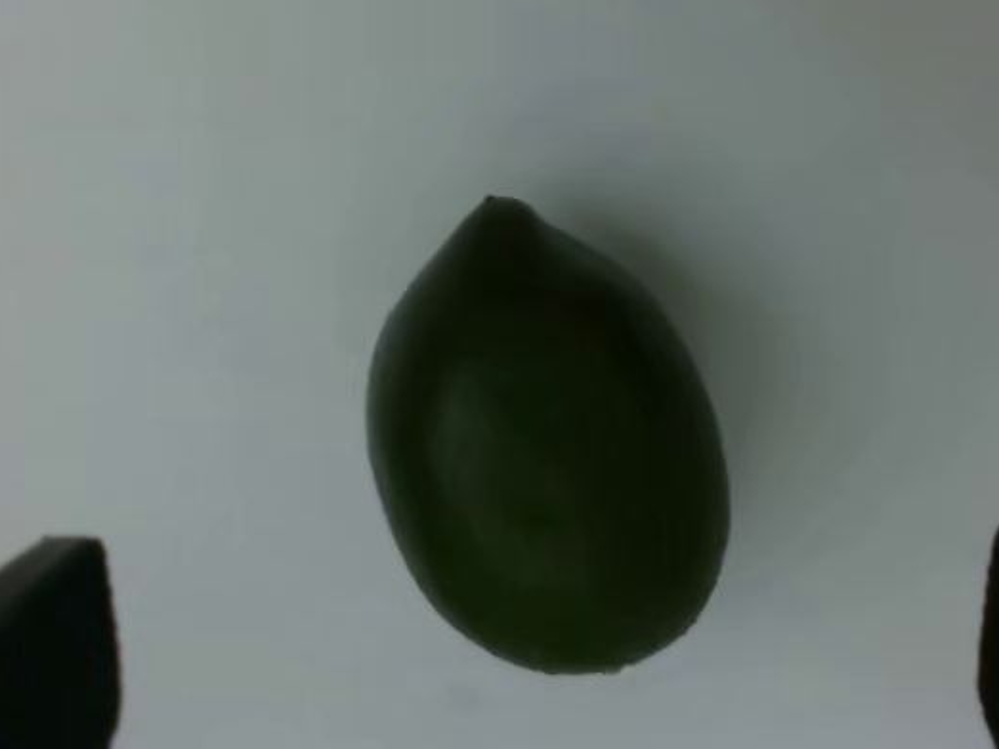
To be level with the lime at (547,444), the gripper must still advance 2.0in.
